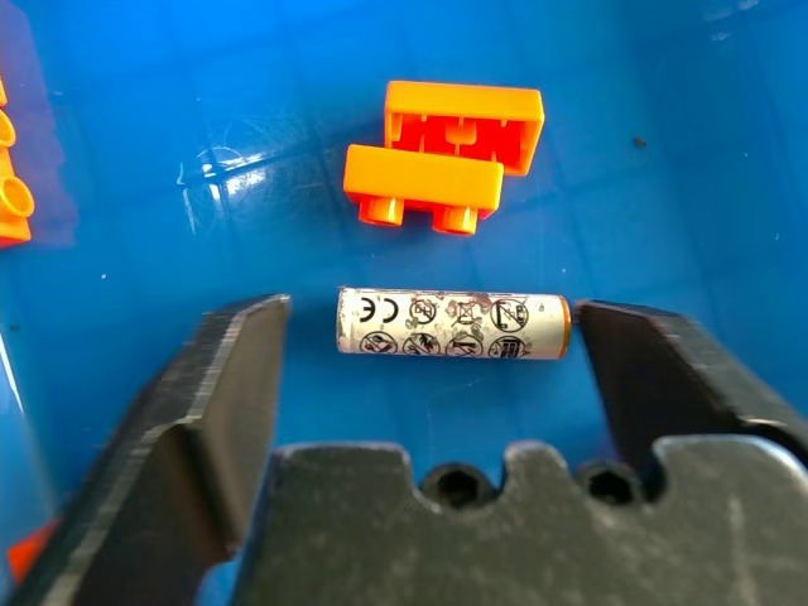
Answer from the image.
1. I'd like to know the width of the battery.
For the battery, the width is 1.3 centimetres.
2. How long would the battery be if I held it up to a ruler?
Based on the photo, the length of the battery is estimated at 4.7 centimetres.
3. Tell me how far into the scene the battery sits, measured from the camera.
The distance between the lens and the battery is 10.0 centimetres.
